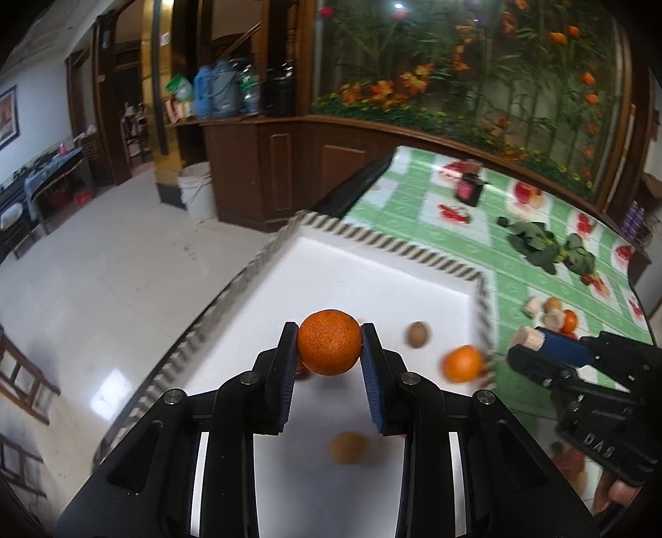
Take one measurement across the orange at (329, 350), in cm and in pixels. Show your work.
Actual size ≈ 3.0 cm
Endpoints: (329, 309), (329, 375)
Apparent size = 375 − 309 = 66 px
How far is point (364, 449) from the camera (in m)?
0.14
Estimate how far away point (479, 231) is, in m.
0.38
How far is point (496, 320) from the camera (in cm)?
24.3
